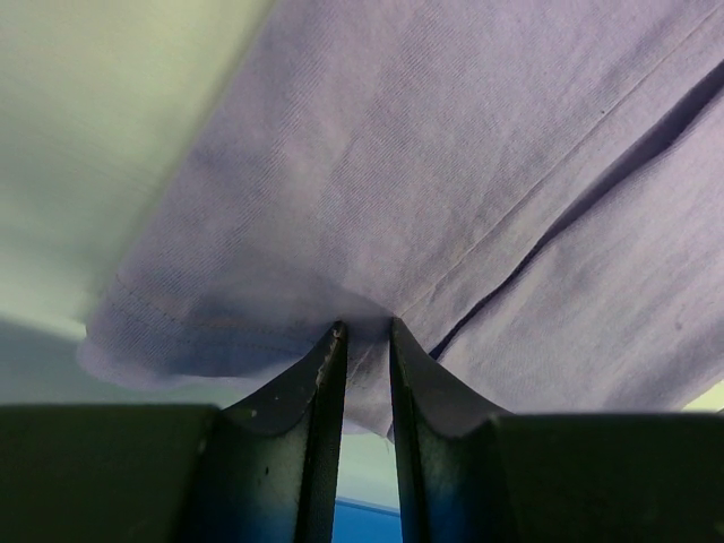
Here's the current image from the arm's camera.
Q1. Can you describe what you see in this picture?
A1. A dark two-fingered gripper is at a piece of purplish-grey fabric with a seam and folds, lying on a pale surface.

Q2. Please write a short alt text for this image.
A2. Close-up of a dark robot gripper at a folded piece of fabric.

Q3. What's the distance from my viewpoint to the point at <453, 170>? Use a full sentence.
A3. The z-distance from the camera to the point at <453, 170> is 12.2 centimetres.

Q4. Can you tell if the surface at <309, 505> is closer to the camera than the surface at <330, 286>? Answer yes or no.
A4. yes

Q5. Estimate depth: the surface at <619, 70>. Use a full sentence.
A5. The distance from the camera to the surface at <619, 70> is 11.4 centimetres.

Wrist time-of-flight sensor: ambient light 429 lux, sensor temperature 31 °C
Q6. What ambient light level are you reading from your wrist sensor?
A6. My wrist sensor reads 429 lux of ambient light.

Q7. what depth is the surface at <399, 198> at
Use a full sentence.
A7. The range from the camera to the surface at <399, 198> is 12.5 centimetres.

